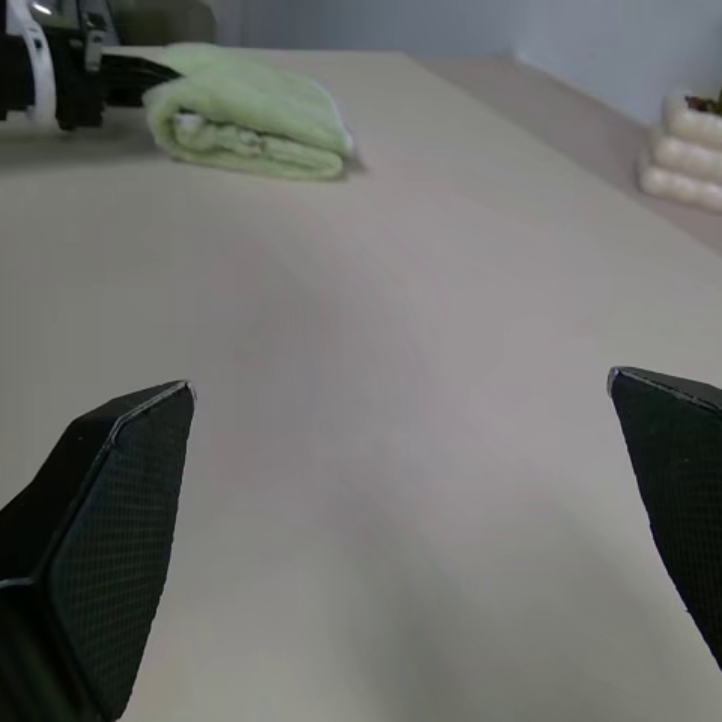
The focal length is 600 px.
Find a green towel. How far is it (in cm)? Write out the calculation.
Position in the image: (239, 113)
Edges: (147, 93), (348, 133)
Apparent span = sqrt((348 - 147)**2 + (133 - 93)**2) = 205 px
Real span ~ 15.0 cm
Depth = focal length * real span / apparent span = 600 * 15.0 / 205 = 43.9 cm
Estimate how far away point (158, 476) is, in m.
0.083
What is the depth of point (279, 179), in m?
0.453
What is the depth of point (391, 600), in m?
0.211
